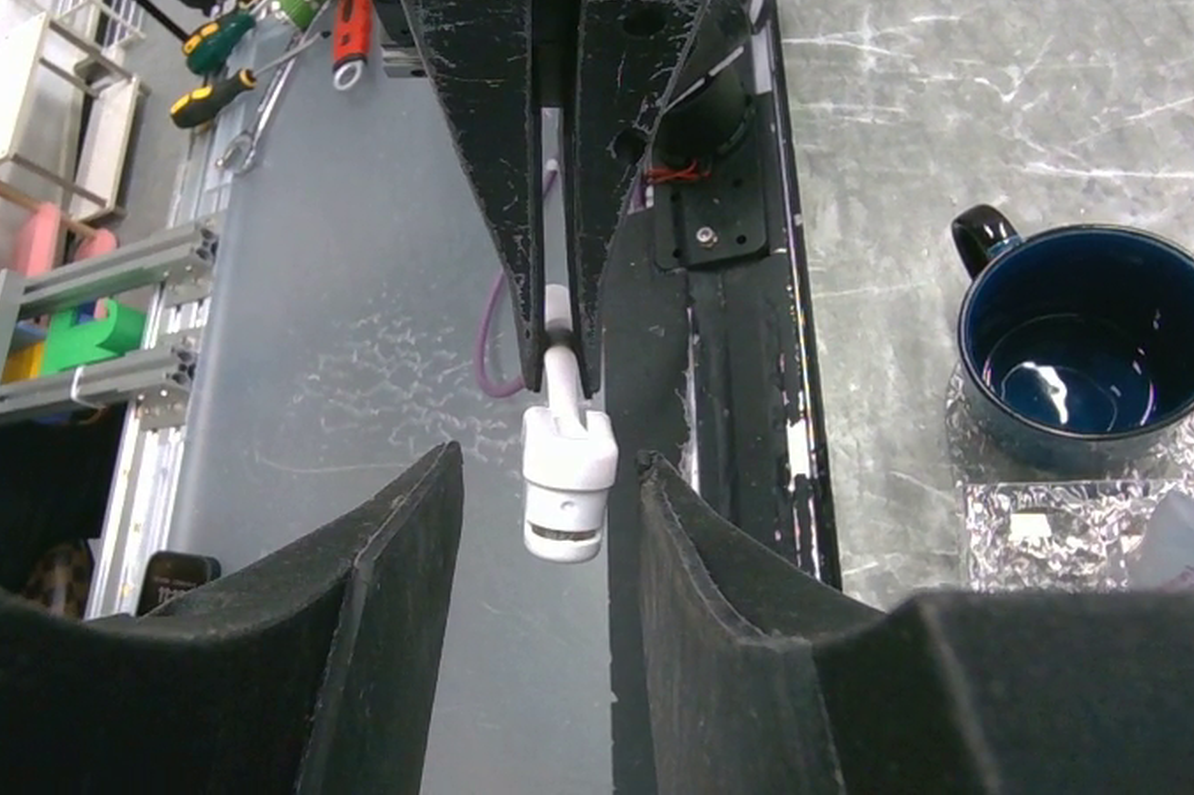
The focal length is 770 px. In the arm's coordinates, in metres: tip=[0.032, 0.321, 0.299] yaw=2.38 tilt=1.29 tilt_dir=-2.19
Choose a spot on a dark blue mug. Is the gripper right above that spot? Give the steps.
Dark blue mug: pixel (1097, 318)
Where the gripper would land: (815, 596)
Gap right in the image ≈ 0.146 m
Gap up in the image ≈ 0.117 m
Image right, in the arm's axes = (cos(yaw), sin(yaw)) = (cos(2.38), sin(2.38)) = (-0.724, 0.690)
Image up, in the arm's axes = (-sin(yaw), cos(yaw)) = (-0.690, -0.724)
Move = gap right · image right + gap up · image up = 0.146 · (-0.724, 0.690) + 0.117 · (-0.690, -0.724) = (-0.186, 0.016) m
New position = tip + move = (0.032, 0.321) + (-0.186, 0.016) = (-0.154, 0.337) m
Length of the move = √((-0.186)² + 0.016²) = 0.187 m
Lined up (within 0.02 m)? 0.187 ≥ 0.02, so no
